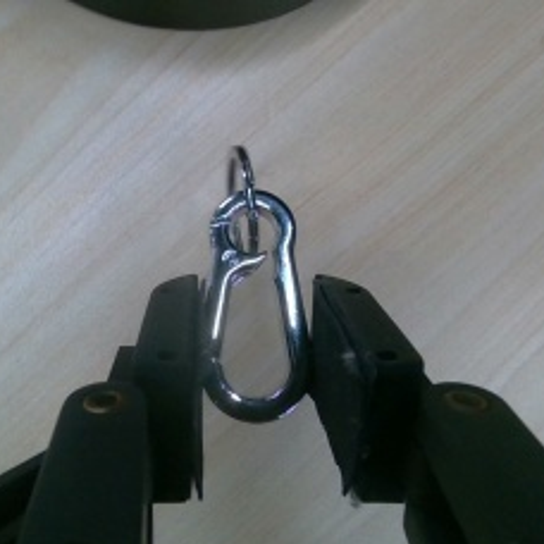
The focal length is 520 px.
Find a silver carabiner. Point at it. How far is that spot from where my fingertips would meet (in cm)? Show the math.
Where the fingertips would meet: pixel (252, 321), depth ≈ 11.4 cm
Silver carabiner: pixel (235, 266), depth ≈ 10.6 cm
Forward = object depth - fingertip depth = 10.6 - 11.4 = -0.8 cm
Right of the fingertips ≈ -0.4 cm
Down from the fingertips ≈ -1.2 cm
Straight-line distance = √(forward² + right² + down²) = √((-0.8)² + (-0.4)² + (-1.2)²) = 1.5 cm
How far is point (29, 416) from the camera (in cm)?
14.7
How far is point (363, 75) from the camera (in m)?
0.155
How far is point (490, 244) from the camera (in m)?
0.160
